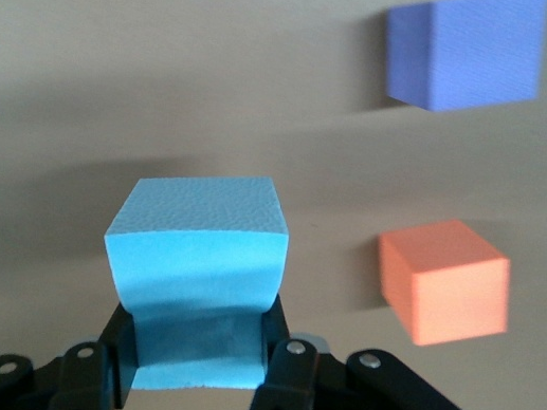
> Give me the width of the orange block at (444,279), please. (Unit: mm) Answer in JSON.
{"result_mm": 91}
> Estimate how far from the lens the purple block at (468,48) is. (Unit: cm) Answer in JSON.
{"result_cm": 22}
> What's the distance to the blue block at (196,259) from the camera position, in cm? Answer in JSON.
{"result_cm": 13}
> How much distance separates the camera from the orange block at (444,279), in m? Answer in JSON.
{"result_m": 0.27}
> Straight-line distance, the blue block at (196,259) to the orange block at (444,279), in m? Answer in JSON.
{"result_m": 0.21}
